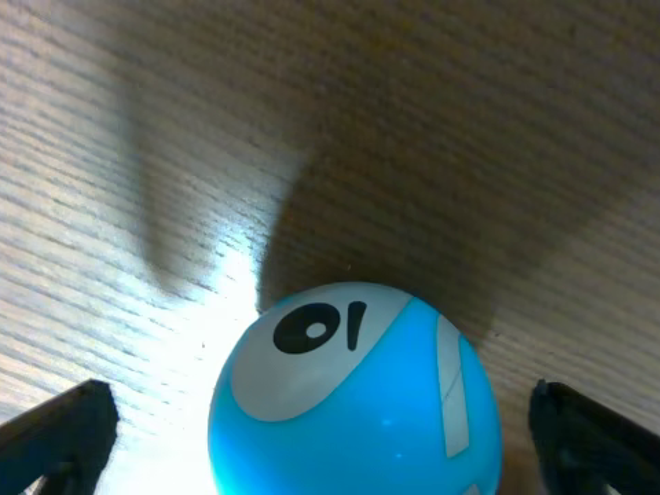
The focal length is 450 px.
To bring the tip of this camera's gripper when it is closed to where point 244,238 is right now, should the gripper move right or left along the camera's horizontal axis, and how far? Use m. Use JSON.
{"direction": "left", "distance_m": 0.018}

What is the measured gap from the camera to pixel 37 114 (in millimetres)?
100

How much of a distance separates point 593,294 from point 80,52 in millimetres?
136

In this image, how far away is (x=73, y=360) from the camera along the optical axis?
128 mm

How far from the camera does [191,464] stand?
14.3 centimetres

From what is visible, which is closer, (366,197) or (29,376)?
(366,197)

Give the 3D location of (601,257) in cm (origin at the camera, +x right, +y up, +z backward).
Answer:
(6.8, -0.3, -11.3)

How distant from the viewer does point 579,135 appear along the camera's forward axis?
101 millimetres

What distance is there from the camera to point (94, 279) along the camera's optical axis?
117 mm

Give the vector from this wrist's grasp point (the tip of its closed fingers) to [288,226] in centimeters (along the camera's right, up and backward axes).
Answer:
(-0.7, 3.9, -1.5)

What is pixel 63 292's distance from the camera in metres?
0.12

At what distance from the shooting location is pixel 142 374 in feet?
0.42

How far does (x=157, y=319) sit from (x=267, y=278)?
0.03m

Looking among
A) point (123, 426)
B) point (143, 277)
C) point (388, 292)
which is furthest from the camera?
point (123, 426)

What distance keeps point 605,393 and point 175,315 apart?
0.407 ft

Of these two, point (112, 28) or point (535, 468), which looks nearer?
point (112, 28)

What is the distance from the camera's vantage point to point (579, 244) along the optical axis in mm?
111

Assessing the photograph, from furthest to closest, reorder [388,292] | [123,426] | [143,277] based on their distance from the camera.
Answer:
[123,426]
[143,277]
[388,292]

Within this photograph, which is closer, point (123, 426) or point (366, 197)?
point (366, 197)

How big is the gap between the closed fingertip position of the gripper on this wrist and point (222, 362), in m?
0.04

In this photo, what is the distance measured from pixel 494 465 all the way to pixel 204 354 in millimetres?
81

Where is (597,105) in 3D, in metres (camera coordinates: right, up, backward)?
(0.058, 0.031, -0.098)

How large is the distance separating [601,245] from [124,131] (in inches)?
4.64

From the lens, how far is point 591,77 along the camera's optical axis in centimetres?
9.6

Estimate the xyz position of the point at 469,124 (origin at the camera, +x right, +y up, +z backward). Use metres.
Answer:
(0.031, 0.027, -0.100)

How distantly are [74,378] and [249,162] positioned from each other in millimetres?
86

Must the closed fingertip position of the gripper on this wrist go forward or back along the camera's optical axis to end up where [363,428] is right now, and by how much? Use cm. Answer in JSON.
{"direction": "back", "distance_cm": 2.5}
